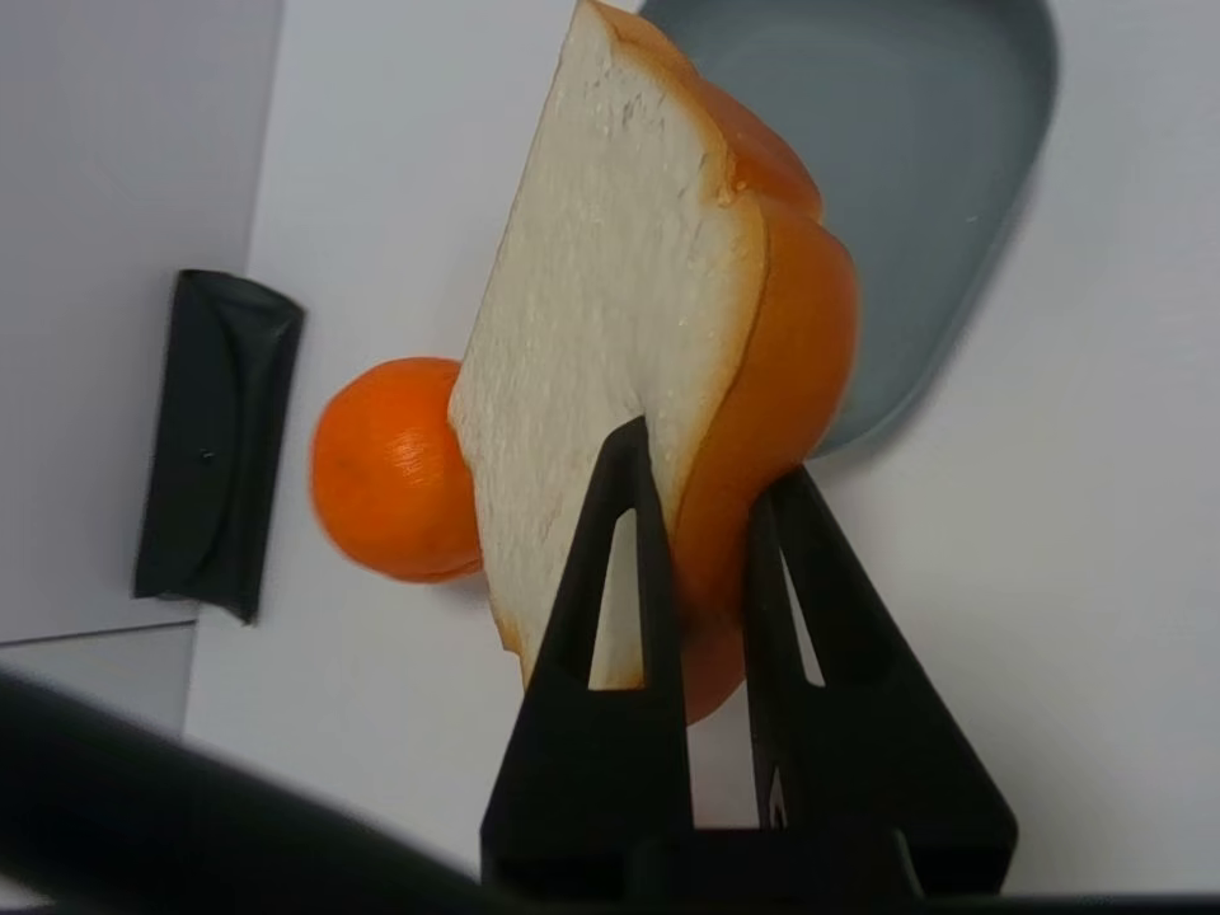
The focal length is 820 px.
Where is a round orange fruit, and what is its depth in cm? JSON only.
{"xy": [385, 472], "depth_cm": 24.0}
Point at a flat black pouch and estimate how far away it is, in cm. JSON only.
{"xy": [214, 446], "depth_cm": 40.7}
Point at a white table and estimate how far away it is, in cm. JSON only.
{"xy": [1211, 446], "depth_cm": 17.4}
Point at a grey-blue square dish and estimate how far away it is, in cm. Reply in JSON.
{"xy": [932, 153], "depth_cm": 21.2}
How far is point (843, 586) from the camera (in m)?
0.087
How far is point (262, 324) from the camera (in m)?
0.401
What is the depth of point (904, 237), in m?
0.215
